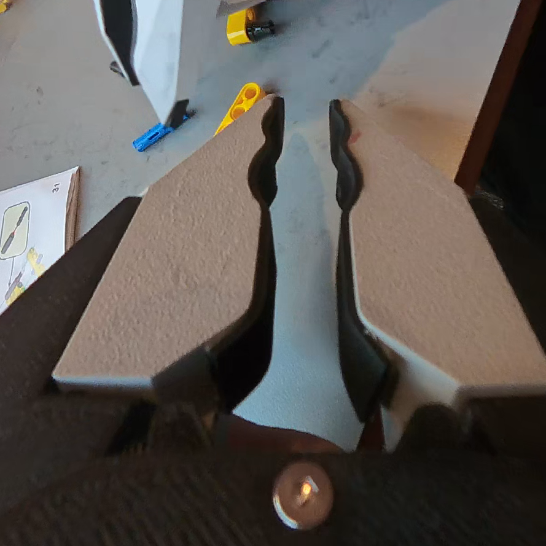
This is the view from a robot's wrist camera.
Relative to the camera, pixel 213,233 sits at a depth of 0.089 m.
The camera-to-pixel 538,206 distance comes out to 0.224 m.
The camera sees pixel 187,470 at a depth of 0.059 m.
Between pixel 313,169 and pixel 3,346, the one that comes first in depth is pixel 3,346.
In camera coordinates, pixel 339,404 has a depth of 0.144 m.
